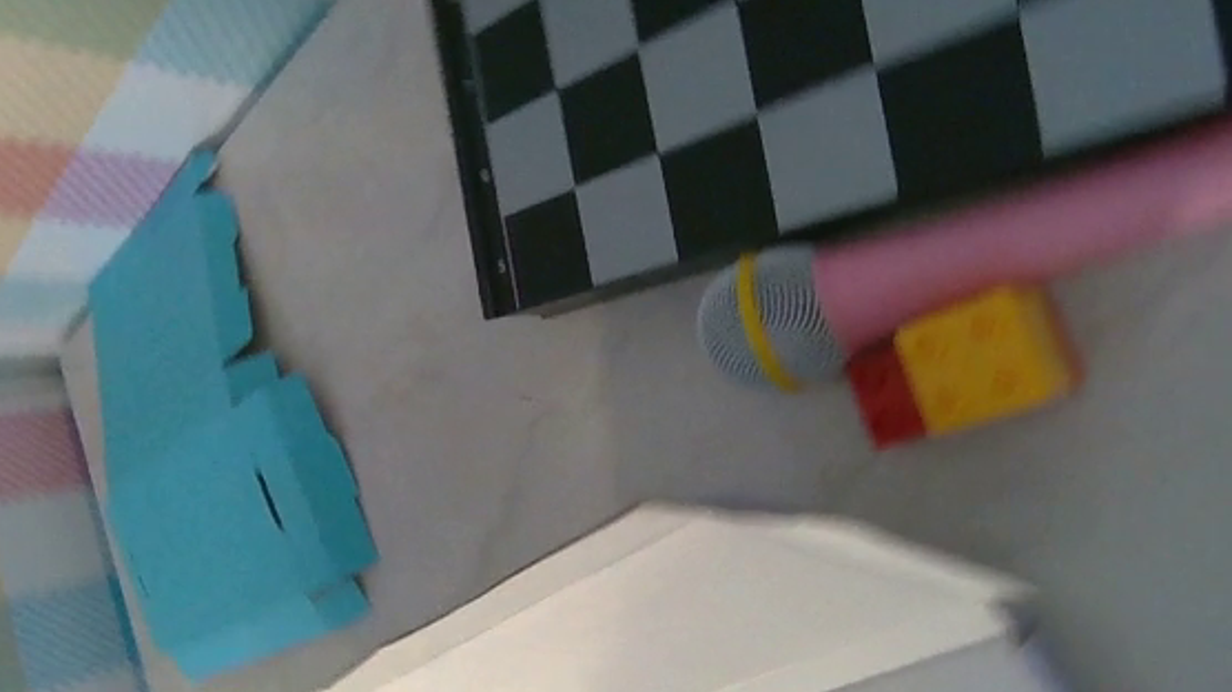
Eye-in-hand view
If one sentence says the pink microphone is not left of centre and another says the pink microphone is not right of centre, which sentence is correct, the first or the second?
the first
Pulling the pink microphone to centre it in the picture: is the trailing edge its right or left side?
right
